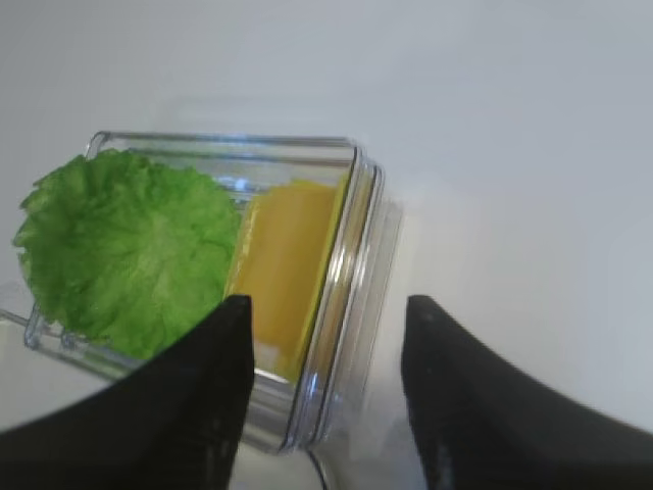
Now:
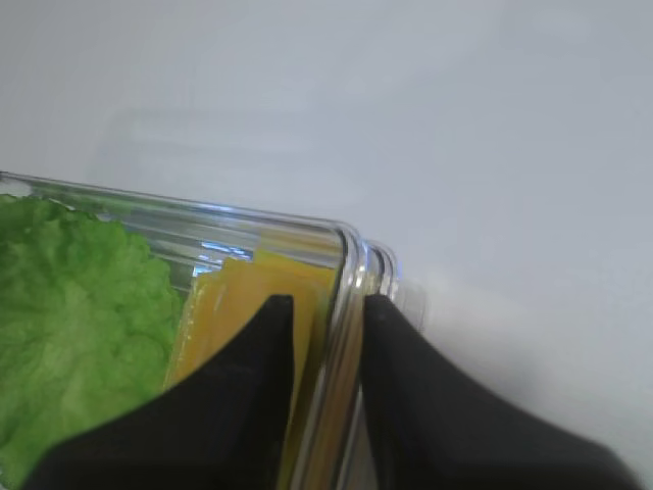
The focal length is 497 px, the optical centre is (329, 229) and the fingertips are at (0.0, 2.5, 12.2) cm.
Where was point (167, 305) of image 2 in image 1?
[229, 221]
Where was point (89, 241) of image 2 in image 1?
[168, 184]
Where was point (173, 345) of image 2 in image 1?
[235, 247]
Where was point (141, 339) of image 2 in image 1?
[210, 246]
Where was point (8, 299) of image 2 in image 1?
[113, 223]
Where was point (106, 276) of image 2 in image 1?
[183, 205]
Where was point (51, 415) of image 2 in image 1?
[145, 301]
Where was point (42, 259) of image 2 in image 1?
[135, 196]
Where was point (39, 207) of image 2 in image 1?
[134, 159]
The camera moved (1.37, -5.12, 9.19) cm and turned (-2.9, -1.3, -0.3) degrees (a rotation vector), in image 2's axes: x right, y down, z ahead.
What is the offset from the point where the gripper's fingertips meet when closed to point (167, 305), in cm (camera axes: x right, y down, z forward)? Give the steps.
In image 1: (229, 221)
Lens distortion: small
Corrected for the turn = (229, 221) rotated by (2.9, 1.3, 0.3) degrees = (241, 195)
Disparity in y = 195 - 305 = -110 px
Pixels from centre = 195 - 229 = -34 px
Depth = (focal length * move down - pixels from centre * move ahead) / disparity = (497 * (-5.12) - (-34) * 9.19) / (-110) = (-2544.64 - (-312.46)) / (-110) = -2232.18 / (-110) = 20.3 cm
Right of the camera = (x - centre x) * depth / focal length = (167 - 329) * 20.3 / 497 = -6.6 cm
Down from the camera = (y - centre y) * depth / focal length = (305 - 229) * 20.3 / 497 = 3.1 cm
Offset = (right, down, depth) - fingertips = (-6.6, 3.1, 20.3) - (0.0, 2.5, 12.2) = (-6.6, 0.6, 8.1) cm
Between the fingers? no
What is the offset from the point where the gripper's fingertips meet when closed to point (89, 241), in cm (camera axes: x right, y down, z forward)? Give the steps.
In image 1: (168, 184)
Lens distortion: small
Corrected for the turn = (168, 184) rotated by (2.9, 1.3, 0.3) degrees = (180, 158)
Disparity in x = 180 - 89 = 91 px
Pixels from centre = 180 - 329 = -149 px
Depth = (focal length * move right - pixels from centre * move ahead) / disparity = (497 * 1.37 - (-149) * 9.19) / 91 = (680.89 - (-1369.31)) / 91 = 2050.2 / 91 = 22.5 cm
Right of the camera = (x - centre x) * depth / focal length = (89 - 329) * 22.5 / 497 = -10.9 cm
Down from the camera = (y - centre y) * depth / focal length = (241 - 229) * 22.5 / 497 = 0.5 cm
Offset = (right, down, depth) - fingertips = (-10.9, 0.5, 22.5) - (0.0, 2.5, 12.2) = (-10.9, -2.0, 10.3) cm
Between the fingers? no
